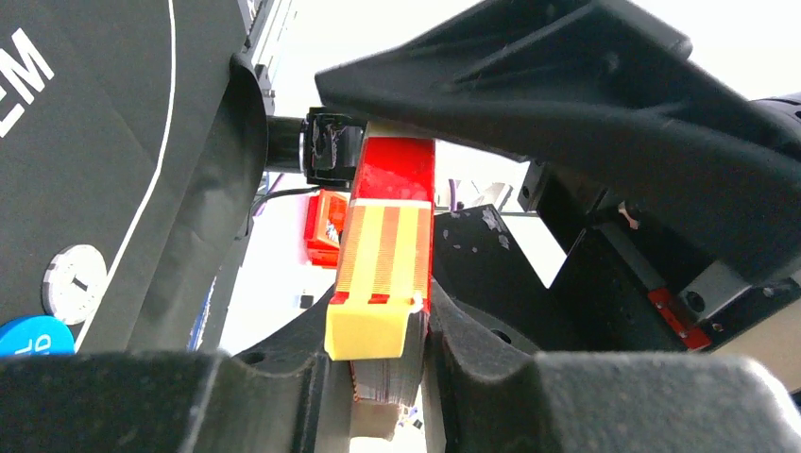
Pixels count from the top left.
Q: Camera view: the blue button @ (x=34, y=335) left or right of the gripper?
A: I'm going with left.
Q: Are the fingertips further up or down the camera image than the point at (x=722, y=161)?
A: In the camera image, the fingertips appear further down.
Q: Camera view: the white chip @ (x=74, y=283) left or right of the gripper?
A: I'm going with left.
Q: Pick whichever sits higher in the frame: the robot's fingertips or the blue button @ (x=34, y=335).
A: In the frame, the robot's fingertips appear higher than the blue button @ (x=34, y=335).
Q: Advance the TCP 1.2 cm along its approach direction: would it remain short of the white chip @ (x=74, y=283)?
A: yes
